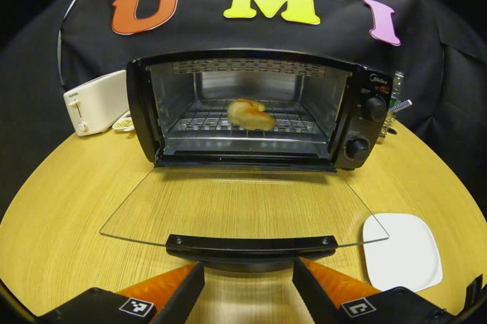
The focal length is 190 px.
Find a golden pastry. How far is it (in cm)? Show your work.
Location: (250, 115)
Edges: (226, 113), (270, 115)
Size in pixels = √((270 − 226)² + (115 − 113)²) = 44 px
True size ≈ 6.3 cm
Depth = focal length × true size / size in pixels = 190 × 6.3 / 44 = 27.2 cm
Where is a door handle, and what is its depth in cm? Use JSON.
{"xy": [250, 245], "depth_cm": 15.3}
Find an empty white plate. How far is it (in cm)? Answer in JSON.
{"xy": [401, 251], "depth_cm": 17.3}
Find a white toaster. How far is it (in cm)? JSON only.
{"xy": [96, 102], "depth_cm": 30.9}
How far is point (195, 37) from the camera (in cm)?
44.0
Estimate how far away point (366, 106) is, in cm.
18.9
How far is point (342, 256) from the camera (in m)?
0.183
